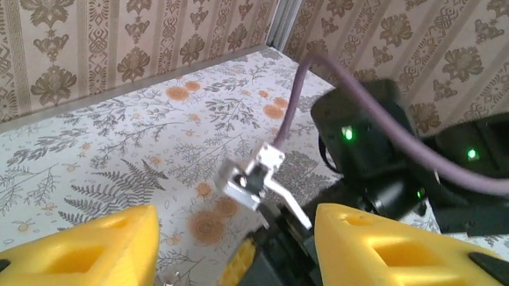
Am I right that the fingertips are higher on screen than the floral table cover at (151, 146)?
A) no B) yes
A

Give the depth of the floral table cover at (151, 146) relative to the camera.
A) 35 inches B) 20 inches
B

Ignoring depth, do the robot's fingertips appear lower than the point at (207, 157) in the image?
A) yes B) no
A

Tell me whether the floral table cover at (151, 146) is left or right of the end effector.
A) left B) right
A

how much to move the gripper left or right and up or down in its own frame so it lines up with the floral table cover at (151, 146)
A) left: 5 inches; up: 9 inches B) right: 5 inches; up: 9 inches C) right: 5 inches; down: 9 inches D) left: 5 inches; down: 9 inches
D

